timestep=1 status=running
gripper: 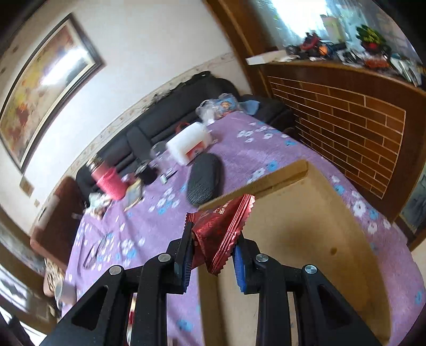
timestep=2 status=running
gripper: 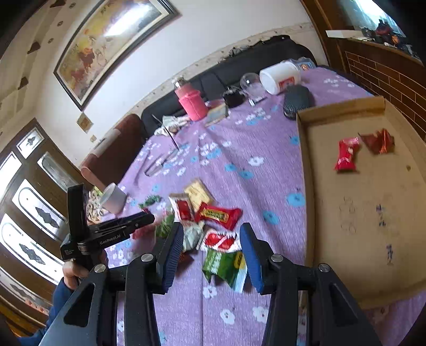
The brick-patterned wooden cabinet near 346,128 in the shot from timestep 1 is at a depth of 558 mm.
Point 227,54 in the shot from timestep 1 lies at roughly 1278 mm from the camera.
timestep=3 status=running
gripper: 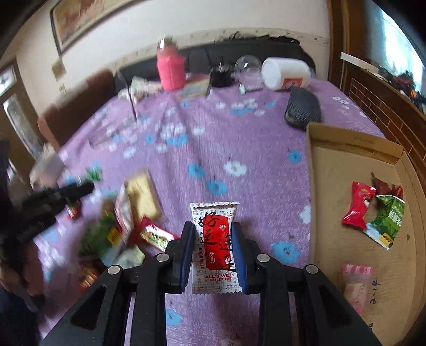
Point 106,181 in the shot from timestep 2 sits 1284 mm from the camera.
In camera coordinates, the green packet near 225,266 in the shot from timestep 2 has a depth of 157 mm.
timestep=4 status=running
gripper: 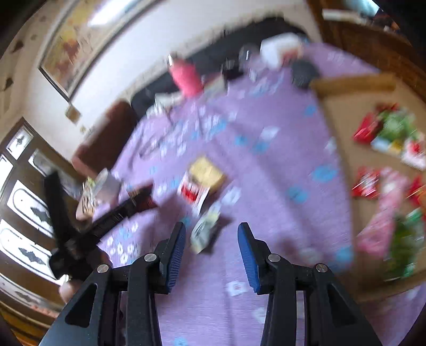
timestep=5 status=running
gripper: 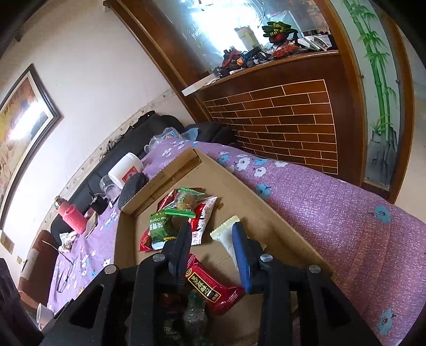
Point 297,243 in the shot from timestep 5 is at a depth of 105 mm.
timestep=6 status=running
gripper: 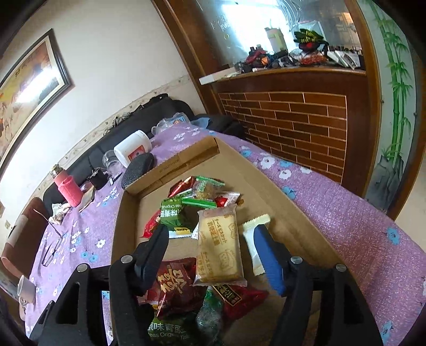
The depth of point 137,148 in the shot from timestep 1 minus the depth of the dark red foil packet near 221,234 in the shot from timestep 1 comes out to 1215 mm.
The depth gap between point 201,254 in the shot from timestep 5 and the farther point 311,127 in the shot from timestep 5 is 464 mm.
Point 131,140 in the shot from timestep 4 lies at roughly 623 mm from the camera.
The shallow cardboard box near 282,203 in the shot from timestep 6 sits 148 mm from the camera.
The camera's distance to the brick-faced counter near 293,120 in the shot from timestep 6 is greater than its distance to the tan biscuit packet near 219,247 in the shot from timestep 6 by 568 mm.
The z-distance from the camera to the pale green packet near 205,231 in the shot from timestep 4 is 186 mm.
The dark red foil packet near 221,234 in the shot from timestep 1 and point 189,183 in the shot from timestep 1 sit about 256 mm from each other.
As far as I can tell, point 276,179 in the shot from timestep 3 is 179 mm from the camera.
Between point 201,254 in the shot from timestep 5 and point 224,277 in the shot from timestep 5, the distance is 43 mm.
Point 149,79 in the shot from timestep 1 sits 1248 mm from the camera.
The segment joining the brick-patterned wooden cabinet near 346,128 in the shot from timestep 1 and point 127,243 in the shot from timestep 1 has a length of 987 mm.
